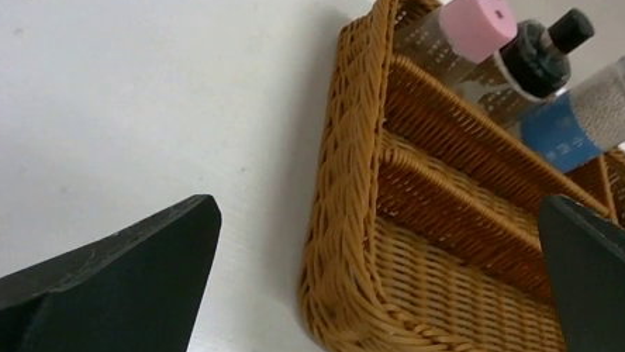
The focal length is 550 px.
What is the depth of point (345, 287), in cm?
25.3
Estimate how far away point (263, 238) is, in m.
0.301
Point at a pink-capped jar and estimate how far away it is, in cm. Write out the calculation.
Position in the image: (470, 27)
Endpoints: (416, 63), (506, 3)
Apparent size = sqrt((506 - 416)^2 + (63 - 3)^2) = 108 px
Actual size: about 7.6 cm
Distance from the camera = focal length * actual size / apparent size = 550 * 7.6 / 108 = 38.7 cm
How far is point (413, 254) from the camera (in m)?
0.356
